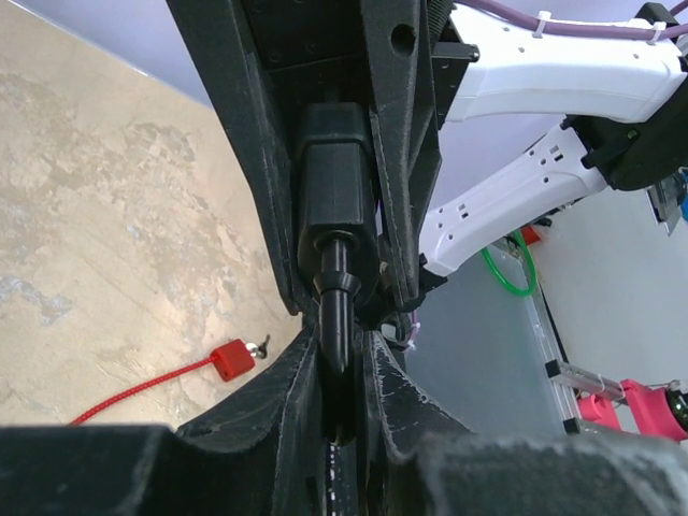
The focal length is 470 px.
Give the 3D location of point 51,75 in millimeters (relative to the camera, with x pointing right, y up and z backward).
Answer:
(-319, 199, -519)

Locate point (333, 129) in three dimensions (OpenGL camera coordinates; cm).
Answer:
(-0.3, 4.0, -14.6)

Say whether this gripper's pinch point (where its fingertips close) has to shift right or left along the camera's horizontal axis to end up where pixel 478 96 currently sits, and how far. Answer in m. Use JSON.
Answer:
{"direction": "right", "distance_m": 0.090}

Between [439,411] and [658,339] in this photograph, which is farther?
[658,339]

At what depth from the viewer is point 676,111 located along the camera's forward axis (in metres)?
0.341

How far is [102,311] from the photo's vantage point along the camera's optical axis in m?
0.422

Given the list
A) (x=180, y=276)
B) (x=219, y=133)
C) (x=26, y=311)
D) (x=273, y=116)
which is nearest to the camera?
(x=273, y=116)

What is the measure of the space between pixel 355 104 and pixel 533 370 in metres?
0.809

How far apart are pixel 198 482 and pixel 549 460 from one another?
0.031m

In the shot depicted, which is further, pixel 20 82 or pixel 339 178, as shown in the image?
pixel 20 82

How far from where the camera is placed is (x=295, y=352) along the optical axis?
114 mm

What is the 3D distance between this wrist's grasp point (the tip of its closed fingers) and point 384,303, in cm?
42.6

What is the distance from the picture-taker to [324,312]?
125mm

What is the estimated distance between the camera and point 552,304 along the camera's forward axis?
272.7cm

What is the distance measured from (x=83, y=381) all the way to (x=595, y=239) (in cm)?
284.6

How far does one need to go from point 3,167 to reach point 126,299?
16.1 centimetres

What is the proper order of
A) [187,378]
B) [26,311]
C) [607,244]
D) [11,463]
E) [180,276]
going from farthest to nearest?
[607,244], [180,276], [187,378], [26,311], [11,463]

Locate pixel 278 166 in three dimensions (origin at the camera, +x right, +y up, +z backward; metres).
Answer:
(-0.021, 0.030, -0.153)

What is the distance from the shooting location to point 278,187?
0.493 feet

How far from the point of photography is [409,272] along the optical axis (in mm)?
150

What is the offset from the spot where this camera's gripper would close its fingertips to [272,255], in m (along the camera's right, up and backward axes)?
(-0.023, 0.026, -0.004)

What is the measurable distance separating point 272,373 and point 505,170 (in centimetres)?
42.2

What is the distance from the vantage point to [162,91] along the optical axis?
618 mm

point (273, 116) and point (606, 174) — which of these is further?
point (606, 174)

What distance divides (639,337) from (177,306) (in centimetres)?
251.7

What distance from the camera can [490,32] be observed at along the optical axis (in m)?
0.296

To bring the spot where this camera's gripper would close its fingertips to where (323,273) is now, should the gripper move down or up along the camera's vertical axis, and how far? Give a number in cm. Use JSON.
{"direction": "up", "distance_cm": 2.1}
